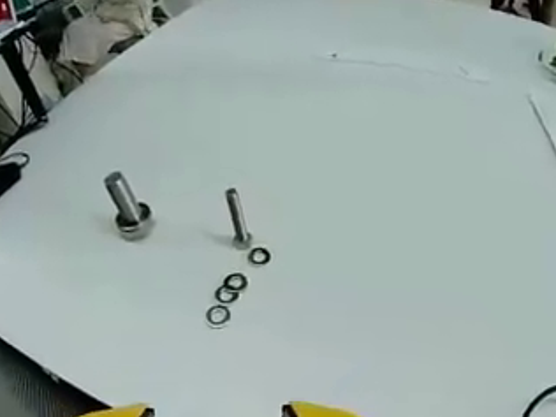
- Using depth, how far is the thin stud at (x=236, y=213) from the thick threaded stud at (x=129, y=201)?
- Approx. 4.0 inches.
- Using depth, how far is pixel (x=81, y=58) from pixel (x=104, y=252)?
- Approx. 101.2 inches.
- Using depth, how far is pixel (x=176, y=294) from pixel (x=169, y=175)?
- Approx. 6.3 inches.
